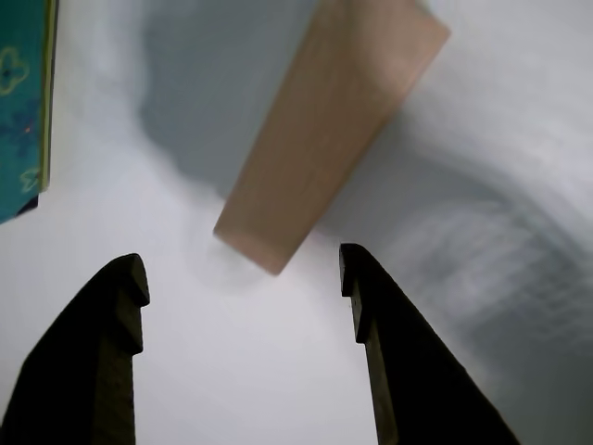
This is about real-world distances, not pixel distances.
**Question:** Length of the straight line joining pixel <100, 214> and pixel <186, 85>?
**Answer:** 6.3 cm

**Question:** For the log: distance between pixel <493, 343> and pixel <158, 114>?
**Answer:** 13.1 cm

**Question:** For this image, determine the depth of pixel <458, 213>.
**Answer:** 13.4 cm

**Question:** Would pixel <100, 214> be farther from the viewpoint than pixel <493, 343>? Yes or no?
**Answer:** yes

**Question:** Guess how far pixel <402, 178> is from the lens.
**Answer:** 13.6 cm

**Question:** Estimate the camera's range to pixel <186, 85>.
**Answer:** 15.6 cm

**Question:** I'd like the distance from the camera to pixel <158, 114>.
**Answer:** 16.2 cm

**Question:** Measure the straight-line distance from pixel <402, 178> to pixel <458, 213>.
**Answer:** 1.8 cm

